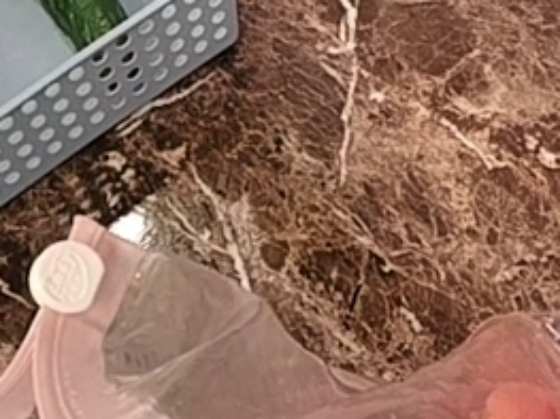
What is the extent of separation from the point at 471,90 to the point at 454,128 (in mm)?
31

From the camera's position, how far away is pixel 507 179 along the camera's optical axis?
40.7 cm

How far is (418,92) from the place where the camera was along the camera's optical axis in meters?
0.43

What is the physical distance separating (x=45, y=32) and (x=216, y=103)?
130 millimetres

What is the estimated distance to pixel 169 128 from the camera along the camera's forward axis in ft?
1.40

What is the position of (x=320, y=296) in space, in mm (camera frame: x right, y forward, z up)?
(21, 381, -46)

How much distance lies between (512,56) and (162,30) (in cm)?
21.8

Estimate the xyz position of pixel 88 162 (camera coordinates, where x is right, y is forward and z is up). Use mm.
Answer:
(-112, 417, 28)

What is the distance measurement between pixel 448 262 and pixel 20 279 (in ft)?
0.77

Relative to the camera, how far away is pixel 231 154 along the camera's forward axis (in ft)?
1.37

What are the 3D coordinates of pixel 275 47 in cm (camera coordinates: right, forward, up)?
(-0.2, 44.8, 10.1)

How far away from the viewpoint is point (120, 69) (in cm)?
38.2

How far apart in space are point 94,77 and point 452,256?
213 millimetres

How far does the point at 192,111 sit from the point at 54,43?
0.11 metres

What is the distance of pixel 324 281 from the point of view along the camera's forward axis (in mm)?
385

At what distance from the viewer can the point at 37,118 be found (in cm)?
36.2

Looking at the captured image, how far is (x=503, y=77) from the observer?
436mm

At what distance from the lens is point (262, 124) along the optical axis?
42.5cm
